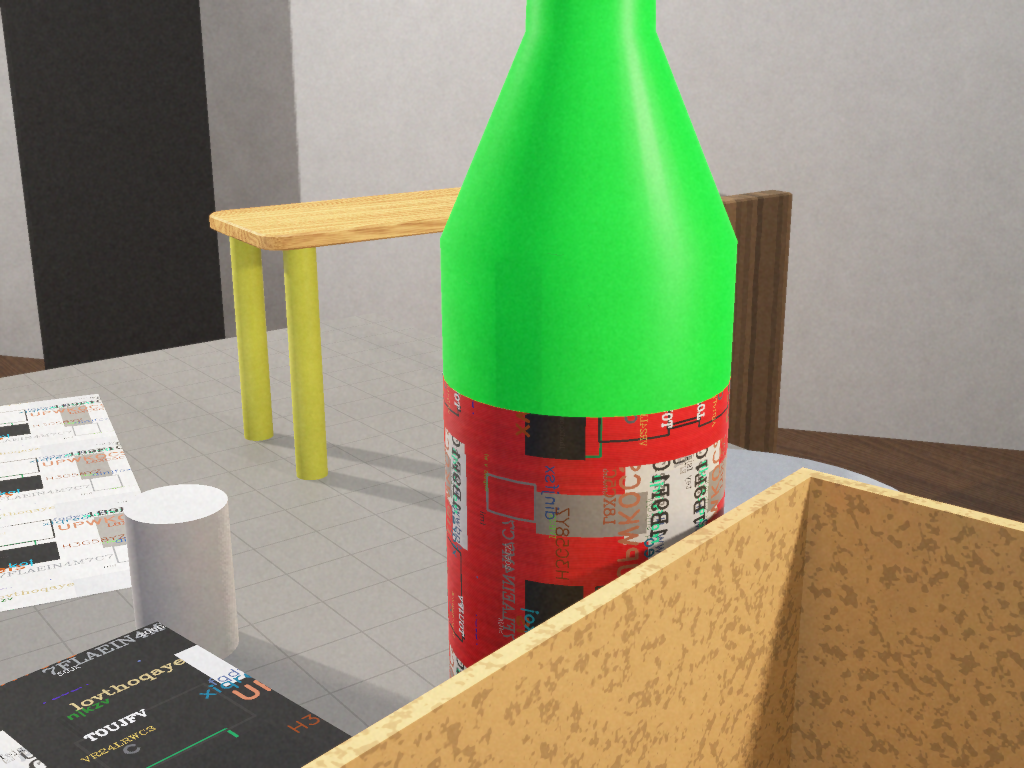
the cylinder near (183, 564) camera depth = 0.455 metres
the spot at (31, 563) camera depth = 0.557 metres
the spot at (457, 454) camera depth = 0.313 metres
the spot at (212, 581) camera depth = 0.464 metres
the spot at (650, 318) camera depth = 0.284 metres
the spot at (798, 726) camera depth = 0.355 metres
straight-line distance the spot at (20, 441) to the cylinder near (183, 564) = 0.308 metres
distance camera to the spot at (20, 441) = 0.714 metres
